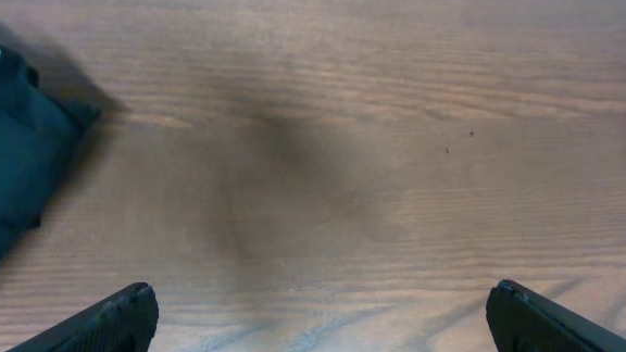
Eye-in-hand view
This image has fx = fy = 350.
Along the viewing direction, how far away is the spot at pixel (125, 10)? 14.7 inches
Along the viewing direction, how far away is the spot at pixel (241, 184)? 13.0 inches
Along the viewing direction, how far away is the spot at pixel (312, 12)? 15.9 inches
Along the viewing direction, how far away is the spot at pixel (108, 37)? 14.2 inches
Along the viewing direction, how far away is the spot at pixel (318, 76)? 14.9 inches
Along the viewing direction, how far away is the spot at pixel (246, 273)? 12.0 inches
